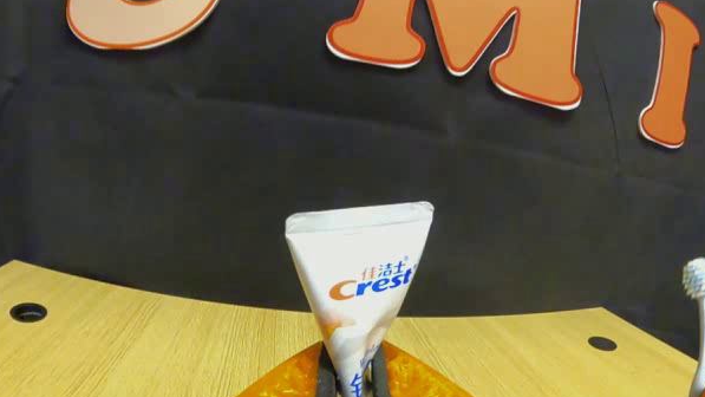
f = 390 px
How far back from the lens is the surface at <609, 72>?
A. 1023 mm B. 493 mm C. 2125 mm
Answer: B.
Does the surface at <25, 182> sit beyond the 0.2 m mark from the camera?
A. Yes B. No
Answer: A.
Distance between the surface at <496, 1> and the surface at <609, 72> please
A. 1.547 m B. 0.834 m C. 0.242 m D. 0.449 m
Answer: C.
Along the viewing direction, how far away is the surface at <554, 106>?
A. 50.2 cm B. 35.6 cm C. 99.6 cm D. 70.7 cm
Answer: A.
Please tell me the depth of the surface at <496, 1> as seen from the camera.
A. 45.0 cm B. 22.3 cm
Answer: A.
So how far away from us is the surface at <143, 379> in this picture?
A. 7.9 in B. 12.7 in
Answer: B.
